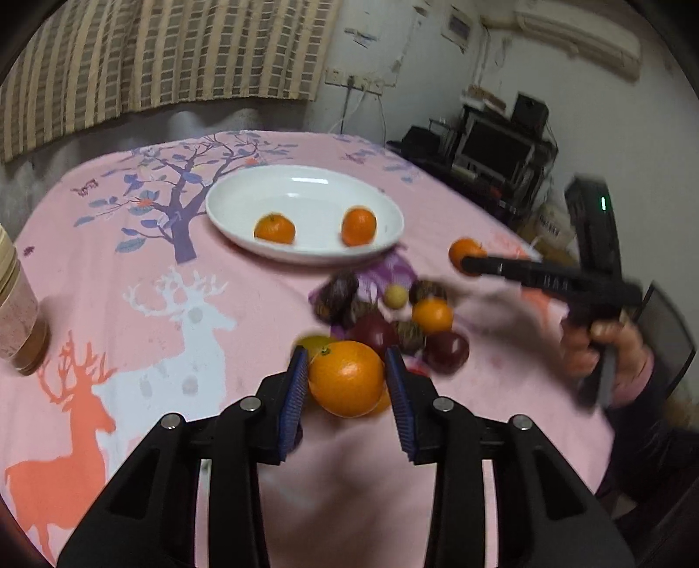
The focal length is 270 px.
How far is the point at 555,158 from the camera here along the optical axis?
960 millimetres

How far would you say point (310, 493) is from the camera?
125 millimetres

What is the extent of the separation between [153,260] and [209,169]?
0.26 meters

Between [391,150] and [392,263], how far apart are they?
1.32 meters

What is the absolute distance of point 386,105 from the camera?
119.6 centimetres

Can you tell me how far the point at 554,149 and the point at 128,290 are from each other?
1.59 metres

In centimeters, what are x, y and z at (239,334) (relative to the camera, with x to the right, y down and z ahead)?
(-8.4, 3.7, 19.9)

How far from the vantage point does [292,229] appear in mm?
267

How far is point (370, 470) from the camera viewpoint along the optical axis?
0.468ft

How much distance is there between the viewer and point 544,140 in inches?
35.80

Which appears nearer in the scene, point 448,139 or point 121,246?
point 121,246

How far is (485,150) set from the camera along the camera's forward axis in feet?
4.22

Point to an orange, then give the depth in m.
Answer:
[346, 378], 0.118 m

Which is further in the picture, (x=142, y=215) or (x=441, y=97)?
(x=441, y=97)

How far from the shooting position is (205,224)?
0.951ft

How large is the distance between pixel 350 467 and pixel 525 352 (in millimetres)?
226

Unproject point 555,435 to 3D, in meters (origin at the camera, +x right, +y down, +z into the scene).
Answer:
(0.191, 0.135, 0.160)
